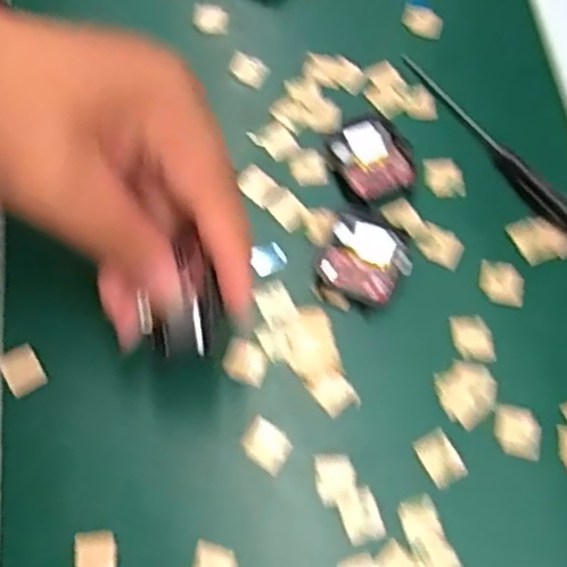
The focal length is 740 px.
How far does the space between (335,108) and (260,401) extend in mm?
159

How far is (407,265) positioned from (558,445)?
0.341 feet

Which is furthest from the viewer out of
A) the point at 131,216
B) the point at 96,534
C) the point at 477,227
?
the point at 477,227

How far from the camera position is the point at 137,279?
0.280 m

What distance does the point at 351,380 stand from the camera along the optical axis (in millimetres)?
337

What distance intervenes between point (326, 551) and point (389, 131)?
0.205 m

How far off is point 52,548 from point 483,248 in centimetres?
23.8

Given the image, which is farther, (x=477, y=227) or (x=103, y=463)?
(x=477, y=227)

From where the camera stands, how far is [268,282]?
0.355 m

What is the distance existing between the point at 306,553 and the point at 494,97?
0.247 meters

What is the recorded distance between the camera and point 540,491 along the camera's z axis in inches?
12.75

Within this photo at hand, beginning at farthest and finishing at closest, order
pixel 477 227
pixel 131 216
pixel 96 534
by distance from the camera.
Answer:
pixel 477 227
pixel 96 534
pixel 131 216

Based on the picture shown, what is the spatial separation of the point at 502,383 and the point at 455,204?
3.63 inches

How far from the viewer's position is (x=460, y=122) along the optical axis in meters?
0.390

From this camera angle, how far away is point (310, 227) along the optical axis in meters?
0.366

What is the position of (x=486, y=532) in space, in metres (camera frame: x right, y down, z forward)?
(0.085, 0.104, 0.317)

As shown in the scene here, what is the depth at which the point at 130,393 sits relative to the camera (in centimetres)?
33.5

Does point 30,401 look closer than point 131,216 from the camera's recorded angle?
No

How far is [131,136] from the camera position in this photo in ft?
0.821

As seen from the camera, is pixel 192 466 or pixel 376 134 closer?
pixel 192 466

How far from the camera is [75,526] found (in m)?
0.313

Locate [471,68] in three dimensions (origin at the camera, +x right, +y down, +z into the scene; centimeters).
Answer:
(10.3, -11.7, 40.2)

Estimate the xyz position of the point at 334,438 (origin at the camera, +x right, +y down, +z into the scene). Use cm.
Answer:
(2.2, 6.8, 32.8)
